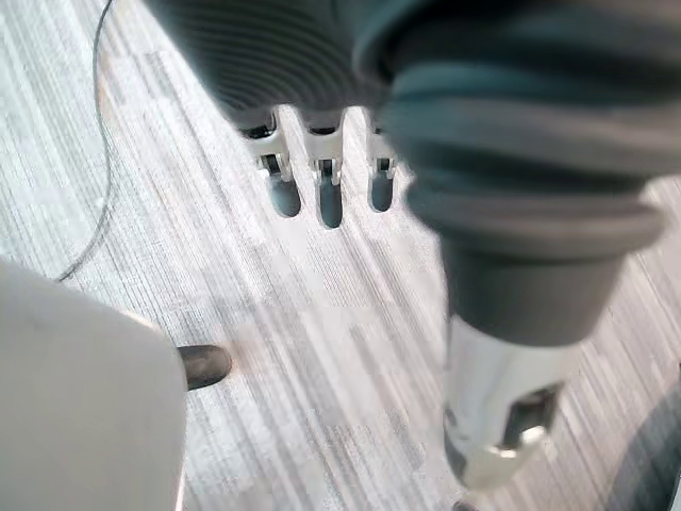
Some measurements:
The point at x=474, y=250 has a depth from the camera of 6.1 centimetres.
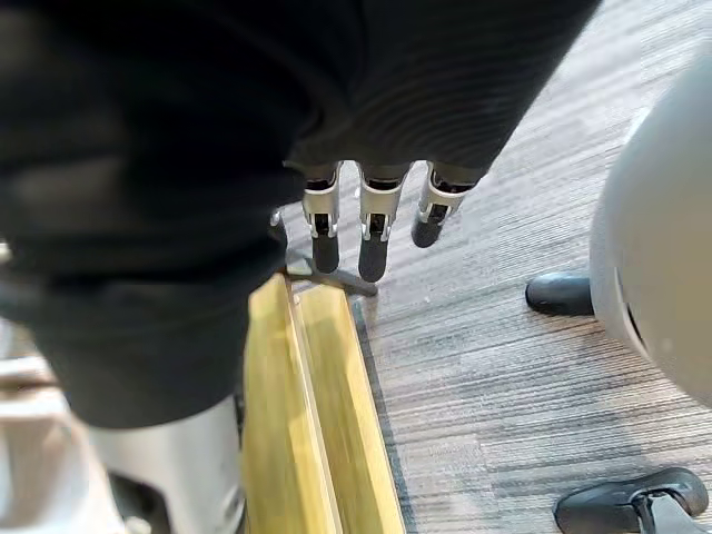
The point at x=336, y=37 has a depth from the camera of 4.1 centimetres.
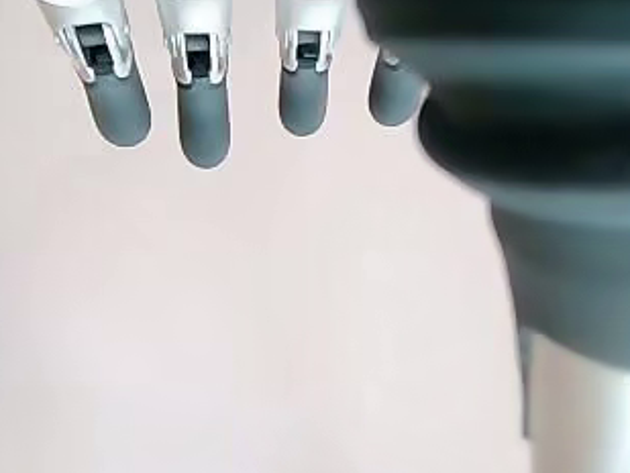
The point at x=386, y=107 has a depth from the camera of 15.5 centimetres.
